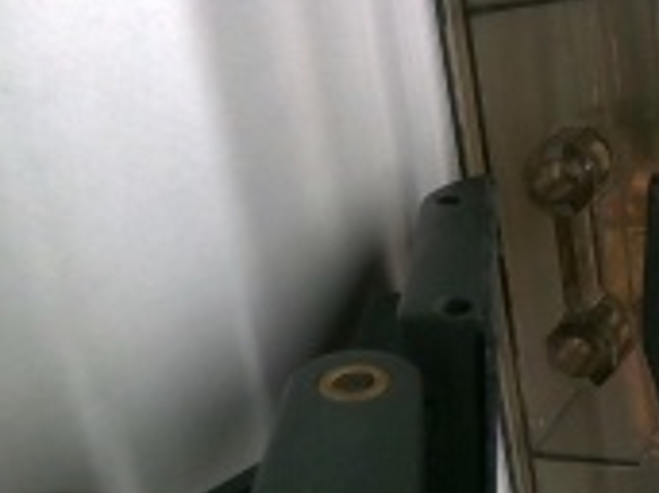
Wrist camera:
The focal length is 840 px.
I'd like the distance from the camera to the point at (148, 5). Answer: 77 mm.
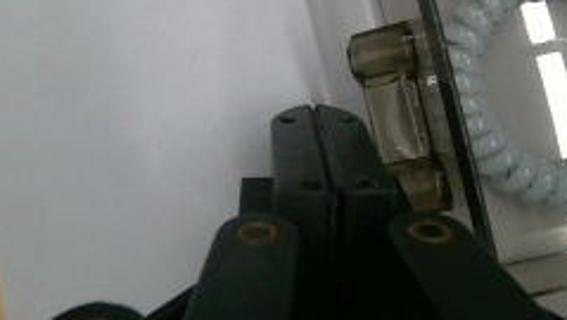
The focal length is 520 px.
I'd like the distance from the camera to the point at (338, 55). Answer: 111 mm.
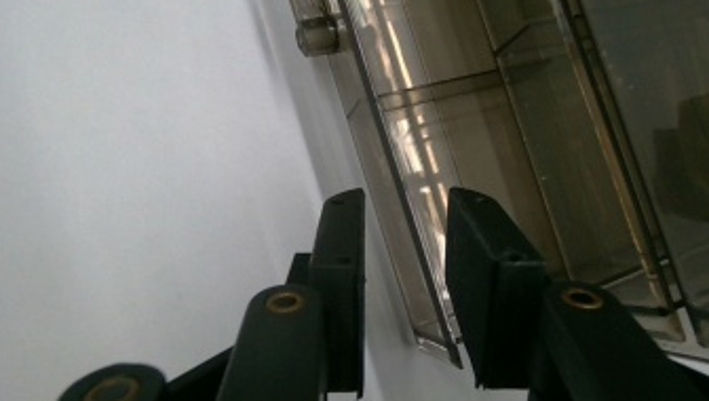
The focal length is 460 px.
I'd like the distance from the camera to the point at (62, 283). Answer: 133 mm.
